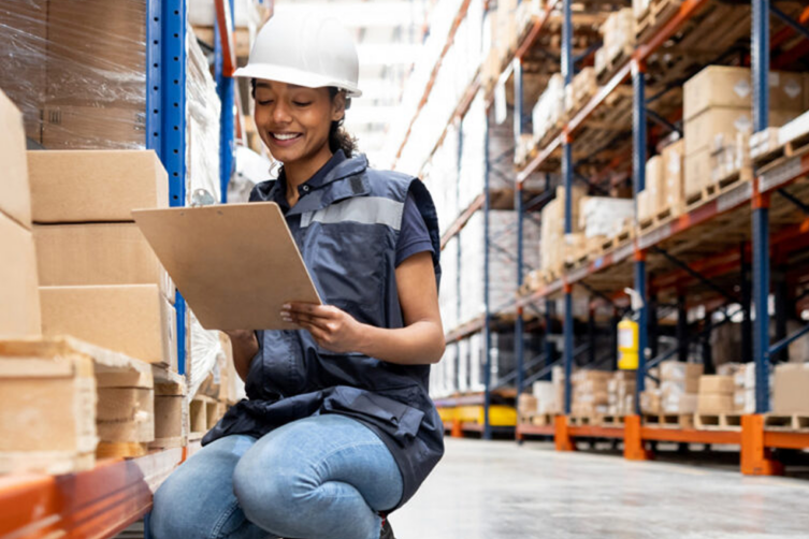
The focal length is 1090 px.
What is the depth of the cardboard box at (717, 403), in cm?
872.7
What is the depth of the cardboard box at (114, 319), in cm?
209.8
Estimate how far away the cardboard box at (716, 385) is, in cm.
870.3
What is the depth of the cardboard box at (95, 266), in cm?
228.5
